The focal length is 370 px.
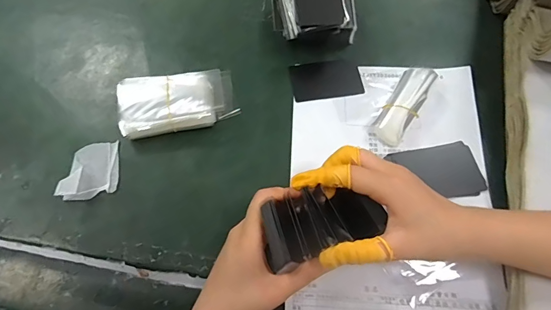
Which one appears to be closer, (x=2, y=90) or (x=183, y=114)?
(x=183, y=114)

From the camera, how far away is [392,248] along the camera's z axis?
0.943ft

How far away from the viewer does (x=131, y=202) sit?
0.389 meters

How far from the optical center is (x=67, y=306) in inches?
14.32

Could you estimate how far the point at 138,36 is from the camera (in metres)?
0.467

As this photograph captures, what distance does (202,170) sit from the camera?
1.310 feet

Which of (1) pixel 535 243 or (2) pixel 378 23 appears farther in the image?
(2) pixel 378 23

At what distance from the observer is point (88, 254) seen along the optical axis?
37.2 centimetres

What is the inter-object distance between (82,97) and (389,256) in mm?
376

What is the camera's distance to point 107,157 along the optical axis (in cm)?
40.8

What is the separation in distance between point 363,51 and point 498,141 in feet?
0.619

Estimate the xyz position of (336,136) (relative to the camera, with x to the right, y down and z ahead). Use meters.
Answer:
(0.069, -0.020, 0.416)

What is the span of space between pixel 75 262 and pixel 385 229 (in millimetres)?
306

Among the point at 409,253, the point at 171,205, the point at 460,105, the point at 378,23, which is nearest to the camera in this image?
the point at 409,253

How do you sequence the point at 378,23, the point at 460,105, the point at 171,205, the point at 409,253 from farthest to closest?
the point at 378,23 → the point at 460,105 → the point at 171,205 → the point at 409,253

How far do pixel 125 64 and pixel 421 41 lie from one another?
37.1cm

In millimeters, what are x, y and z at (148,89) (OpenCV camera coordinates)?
(-142, -73, 413)

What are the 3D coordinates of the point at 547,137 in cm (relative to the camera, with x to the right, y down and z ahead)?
(26.7, -1.7, 36.3)

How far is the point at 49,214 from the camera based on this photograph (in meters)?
0.387

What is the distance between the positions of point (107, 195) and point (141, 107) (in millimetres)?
101

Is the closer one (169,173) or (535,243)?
(535,243)

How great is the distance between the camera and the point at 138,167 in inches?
15.80

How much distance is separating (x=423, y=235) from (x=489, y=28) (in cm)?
33.8
